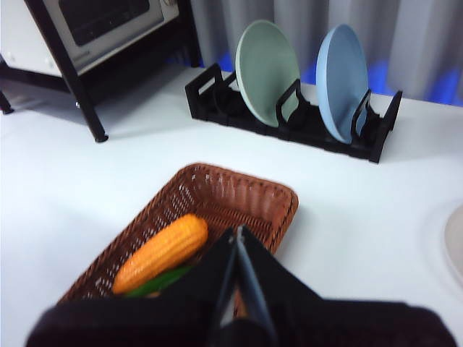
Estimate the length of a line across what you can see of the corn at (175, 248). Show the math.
Real size ≈ 13.4 cm
Opposite edges: (121, 293), (207, 223)
Size in the image = √((207 - 121)² + (293 - 223)²) = 111 px
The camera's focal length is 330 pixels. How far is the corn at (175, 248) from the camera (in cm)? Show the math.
Distance from the camera = focal length × real size / size in the image = 330 × 13.4 / 111 = 39.8 cm
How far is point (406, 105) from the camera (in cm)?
68.3
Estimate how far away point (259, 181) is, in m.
0.470
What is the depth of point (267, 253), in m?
0.104
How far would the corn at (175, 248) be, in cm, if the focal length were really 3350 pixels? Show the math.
Distance from the camera = focal length × real size / size in the image = 3350 × 13.4 / 111 = 404.4 cm
